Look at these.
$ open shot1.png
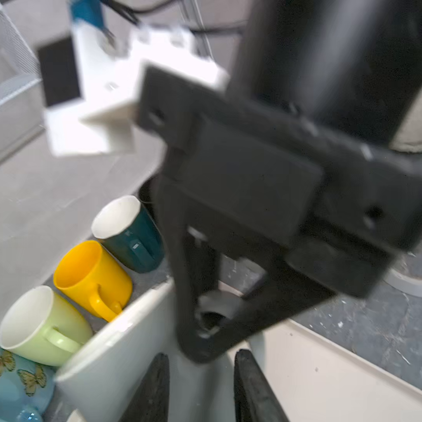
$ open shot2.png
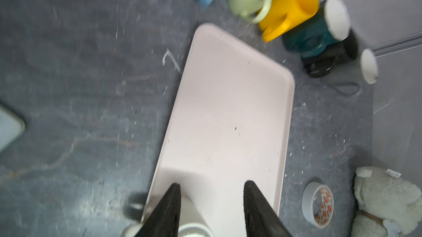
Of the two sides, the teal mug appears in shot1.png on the left.
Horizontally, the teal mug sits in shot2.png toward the right.
